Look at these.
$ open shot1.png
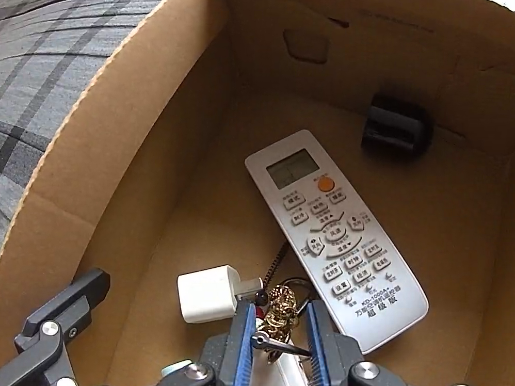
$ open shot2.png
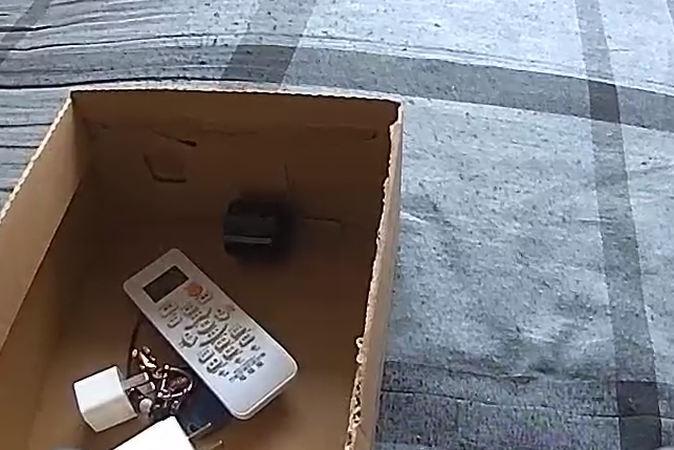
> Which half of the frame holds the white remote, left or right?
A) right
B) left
B
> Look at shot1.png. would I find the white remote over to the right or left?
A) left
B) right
B
